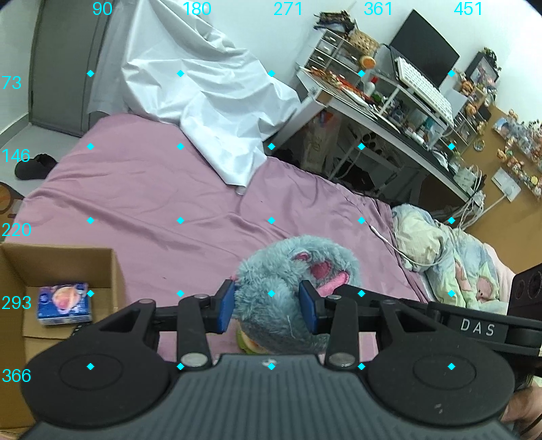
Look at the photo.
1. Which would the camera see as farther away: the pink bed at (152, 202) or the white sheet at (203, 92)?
the white sheet
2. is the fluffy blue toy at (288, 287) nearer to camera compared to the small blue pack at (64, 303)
yes
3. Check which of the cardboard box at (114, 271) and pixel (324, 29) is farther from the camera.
pixel (324, 29)
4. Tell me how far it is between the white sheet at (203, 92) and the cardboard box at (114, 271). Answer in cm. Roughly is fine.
56 centimetres
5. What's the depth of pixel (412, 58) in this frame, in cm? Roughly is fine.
74 centimetres
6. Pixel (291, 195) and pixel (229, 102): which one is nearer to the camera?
pixel (291, 195)
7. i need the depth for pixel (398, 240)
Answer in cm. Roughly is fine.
62 centimetres
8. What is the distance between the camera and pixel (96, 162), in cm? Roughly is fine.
37 centimetres
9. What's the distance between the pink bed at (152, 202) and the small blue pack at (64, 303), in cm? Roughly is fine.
22 centimetres
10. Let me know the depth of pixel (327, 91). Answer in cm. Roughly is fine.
53 centimetres
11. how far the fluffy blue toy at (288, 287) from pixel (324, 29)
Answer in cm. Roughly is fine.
88 centimetres
